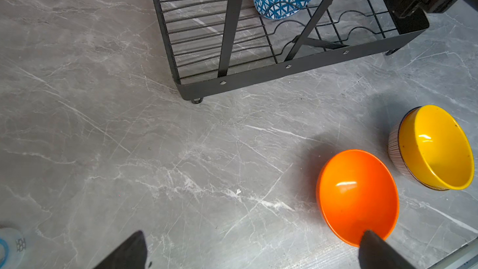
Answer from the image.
fingertips to the orange bowl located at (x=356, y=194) - 27.4 centimetres
